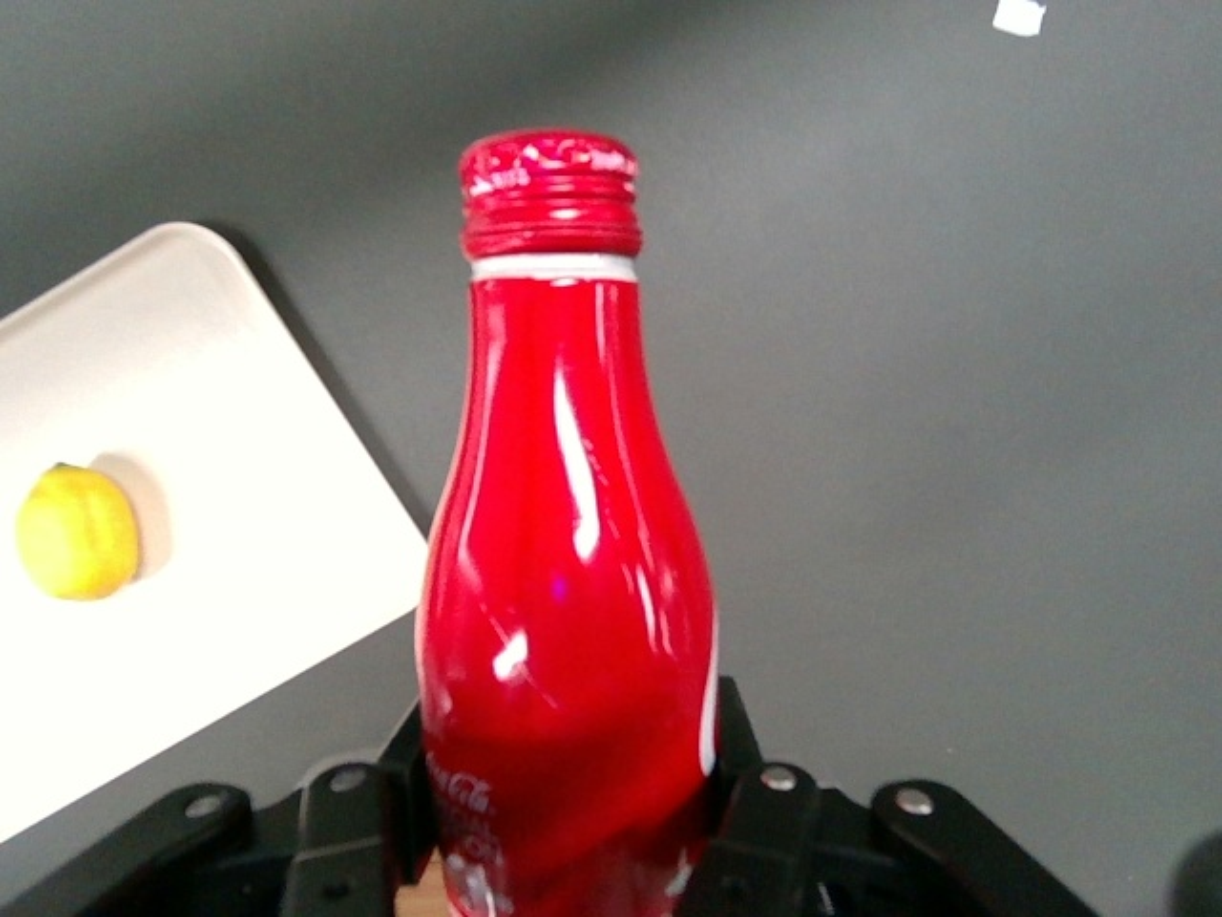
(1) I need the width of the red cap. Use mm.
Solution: 16 millimeters
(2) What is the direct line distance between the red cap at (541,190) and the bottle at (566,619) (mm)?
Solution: 59 millimeters
